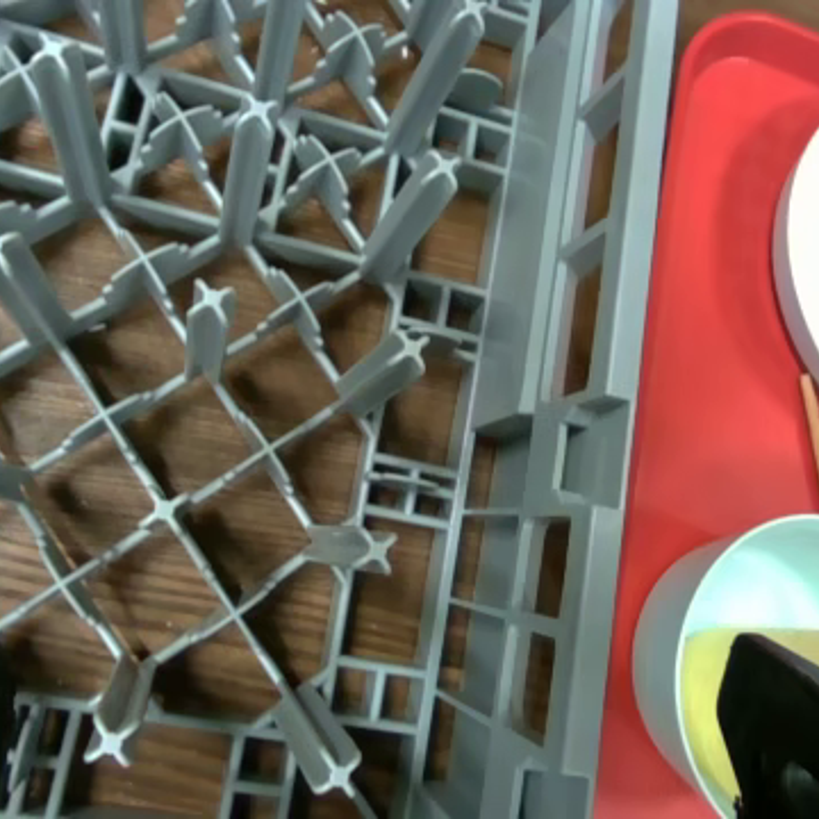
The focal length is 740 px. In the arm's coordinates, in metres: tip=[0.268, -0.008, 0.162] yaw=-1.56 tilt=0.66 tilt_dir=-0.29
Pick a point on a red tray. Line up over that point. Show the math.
Red tray: pixel (722, 476)
Going straight down, the gripper lands at: (261, 593)
Offset right in the picture ~ 0.194 m
Offset up in the picture ~ 0.044 m
Picture right, in the arm's axes = (cos(yaw), sin(yaw)) = (cos(-1.56), sin(-1.56)) = (0.011, -1.000)
Picture up, in the arm's axes = (-sin(yaw), cos(yaw)) = (1.000, 0.011)
Move = offset right * picture right + offset up * picture up = 0.194 * (0.011, -1.000) + 0.044 * (1.000, 0.011) = (0.046, -0.194) m
Goal = tip + move = (0.268, -0.008) + (0.046, -0.194) = (0.314, -0.202) m
Length of the move = sqrt(0.046**2 + (-0.194)**2) = 0.199 m
Lined up before the move (within 0.02 m)? 0.199 >= 0.02, so no
